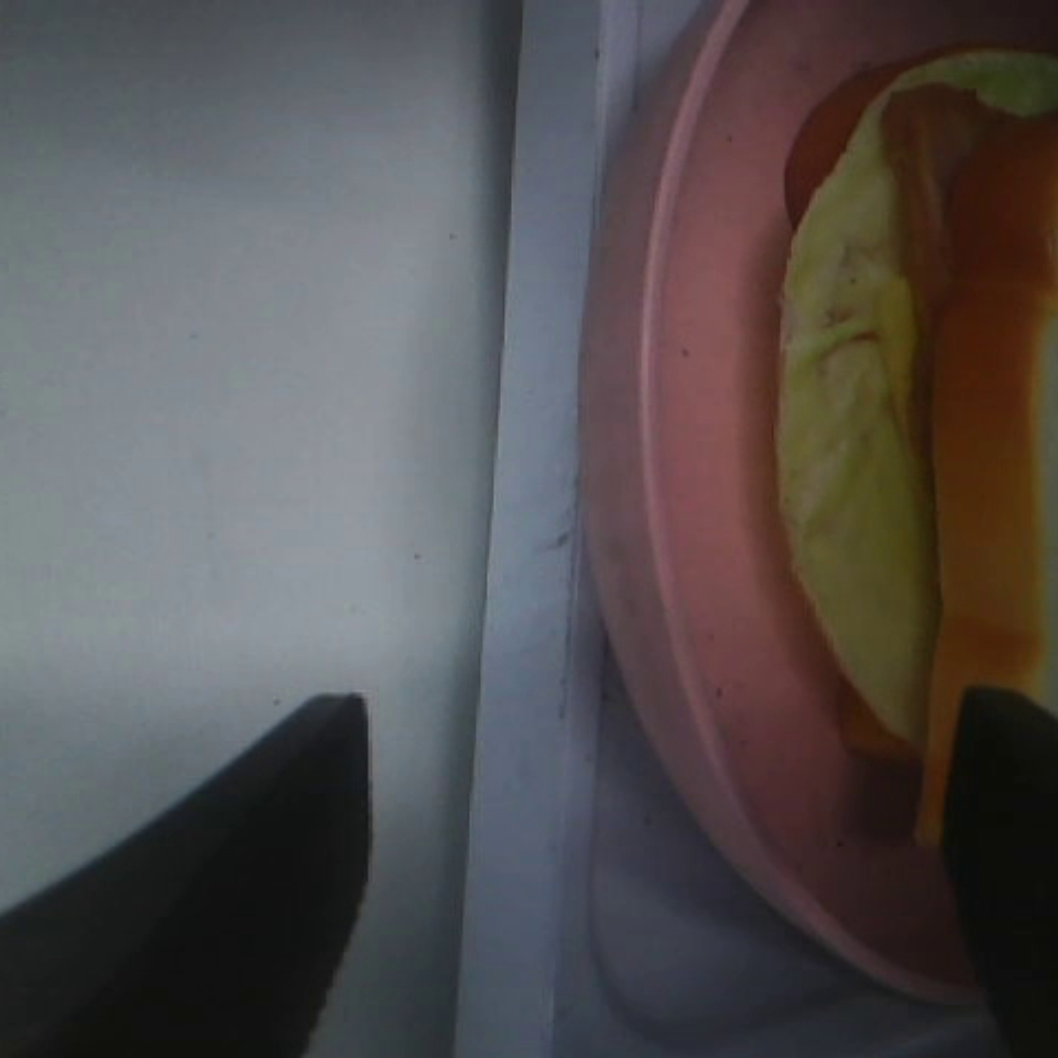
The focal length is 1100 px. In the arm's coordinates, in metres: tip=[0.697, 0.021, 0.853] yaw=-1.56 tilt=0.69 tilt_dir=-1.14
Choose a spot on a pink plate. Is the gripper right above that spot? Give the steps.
Pink plate: at (728, 666)
Where the gripper would land: (298, 607)
Offset right in the image ≈ 0.053 m
Offset up in the image ≈ -0.007 m
Image right, in the arm's axes = (cos(yaw), sin(yaw)) = (cos(-1.56), sin(-1.56)) = (0.011, -1.000)
Image up, in the arm's axes = (-sin(yaw), cos(yaw)) = (1.000, 0.011)
Move = offset right × image right + offset up × image up = 0.053 × (0.011, -1.000) + (-0.007) × (1.000, 0.011) = (-0.006, -0.053) m
Goal = tip + move = (0.697, 0.021) + (-0.006, -0.053) = (0.691, -0.032) m
Distance to move = √((-0.006)² + (-0.053)²) = 0.053 m
Lined up (within 0.02 m)? 0.053 ≥ 0.02, so no
